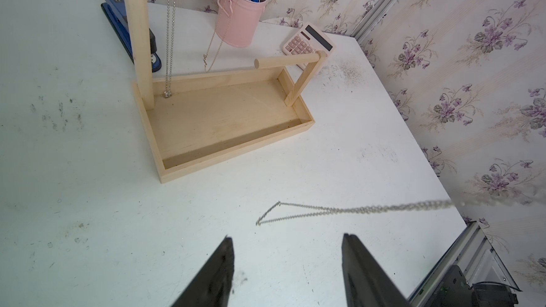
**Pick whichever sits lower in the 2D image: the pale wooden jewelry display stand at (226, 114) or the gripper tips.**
The gripper tips.

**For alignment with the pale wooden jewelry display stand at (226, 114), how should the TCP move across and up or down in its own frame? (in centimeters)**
Left by 12.7 cm / down by 7.3 cm.

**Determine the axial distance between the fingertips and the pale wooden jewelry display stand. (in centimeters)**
Around 31.1 cm.

